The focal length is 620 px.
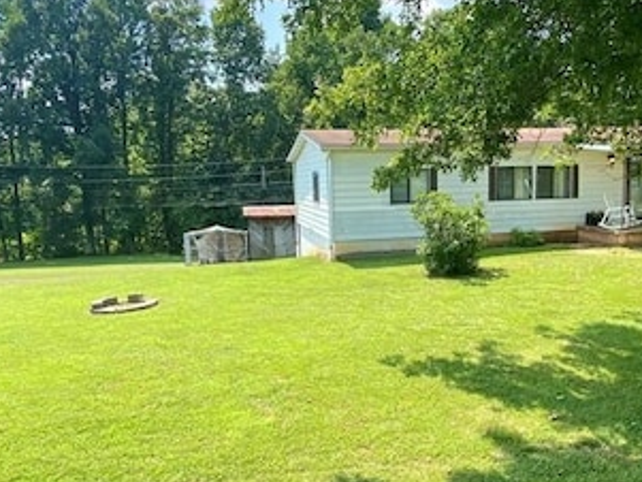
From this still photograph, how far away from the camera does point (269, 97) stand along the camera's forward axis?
35633 millimetres

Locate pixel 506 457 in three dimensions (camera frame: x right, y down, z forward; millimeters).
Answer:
(1216, 1409, 3977)

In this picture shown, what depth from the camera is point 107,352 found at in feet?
22.4

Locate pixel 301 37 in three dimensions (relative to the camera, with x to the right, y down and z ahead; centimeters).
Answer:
(-14, -161, 486)

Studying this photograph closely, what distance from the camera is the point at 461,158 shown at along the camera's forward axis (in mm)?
7423

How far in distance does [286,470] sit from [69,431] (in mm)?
1779

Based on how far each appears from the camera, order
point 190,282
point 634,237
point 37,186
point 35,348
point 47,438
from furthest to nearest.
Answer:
point 37,186 → point 634,237 → point 190,282 → point 35,348 → point 47,438

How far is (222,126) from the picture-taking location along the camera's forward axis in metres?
35.8

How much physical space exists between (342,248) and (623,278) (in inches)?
263

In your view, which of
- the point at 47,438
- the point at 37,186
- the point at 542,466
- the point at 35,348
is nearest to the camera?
the point at 542,466

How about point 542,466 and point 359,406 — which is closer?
point 542,466

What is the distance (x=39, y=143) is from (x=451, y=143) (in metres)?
33.0

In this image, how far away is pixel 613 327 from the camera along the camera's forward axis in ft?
23.7

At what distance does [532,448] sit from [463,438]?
18.3 inches

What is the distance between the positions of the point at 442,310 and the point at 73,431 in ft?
17.1

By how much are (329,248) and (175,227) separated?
68.3ft

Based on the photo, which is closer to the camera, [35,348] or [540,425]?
[540,425]

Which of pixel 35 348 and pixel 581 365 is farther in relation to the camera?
pixel 35 348

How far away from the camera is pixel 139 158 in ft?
117

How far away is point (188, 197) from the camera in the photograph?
34.4m

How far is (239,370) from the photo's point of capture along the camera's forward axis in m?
6.04

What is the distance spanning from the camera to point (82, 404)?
521 centimetres

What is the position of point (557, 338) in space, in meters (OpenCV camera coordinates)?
(2.69, 1.10, 6.87)
